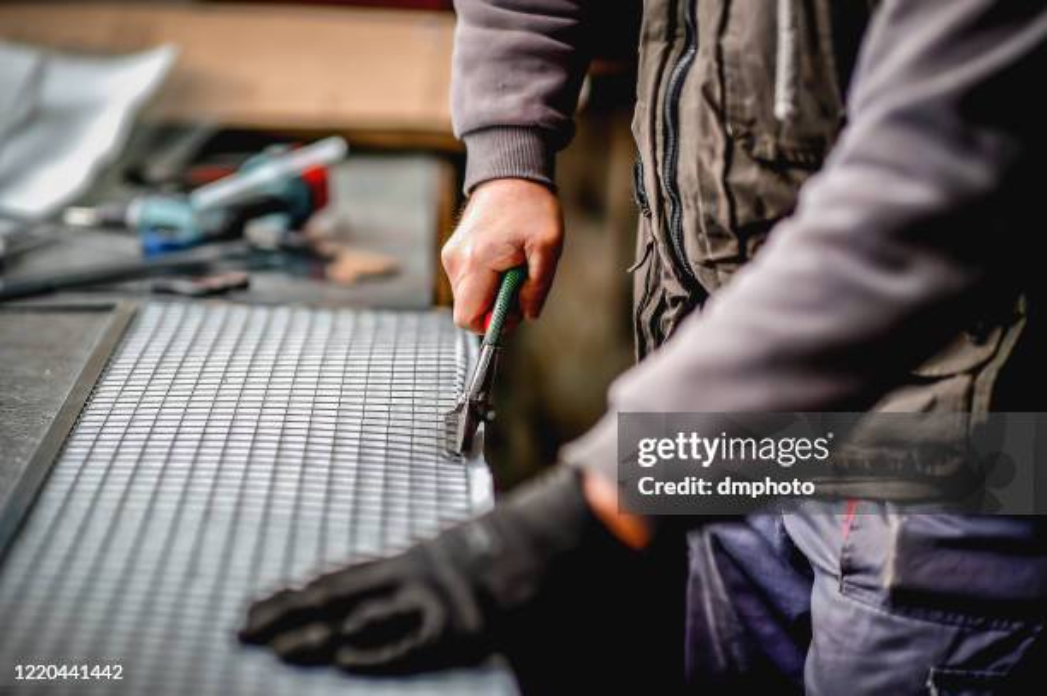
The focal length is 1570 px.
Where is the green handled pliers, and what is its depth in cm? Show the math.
Location: (483, 370)
Opposite edges: (457, 454), (517, 267)
Apparent span = sqrt((517 - 457)**2 + (454 - 267)**2) = 196 px
Actual span ~ 14.8 cm
Depth = focal length * actual span / apparent span = 1570 * 14.8 / 196 = 118.6 cm
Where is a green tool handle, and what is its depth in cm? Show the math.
Location: (503, 303)
Opposite edges: (488, 344), (519, 265)
Apparent span = sqrt((519 - 488)**2 + (344 - 265)**2) = 85 px
Actual span ~ 6.8 cm
Depth = focal length * actual span / apparent span = 1570 * 6.8 / 85 = 125.6 cm
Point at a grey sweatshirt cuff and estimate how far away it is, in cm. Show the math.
Location: (508, 156)
Opposite edges: (466, 156), (555, 154)
Apparent span = sqrt((555 - 466)**2 + (156 - 154)**2) = 89 px
Actual span ~ 7.4 cm
Depth = focal length * actual span / apparent span = 1570 * 7.4 / 89 = 130.5 cm
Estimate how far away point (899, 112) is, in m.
0.924
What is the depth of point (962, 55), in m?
0.915
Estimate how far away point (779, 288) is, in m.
0.956
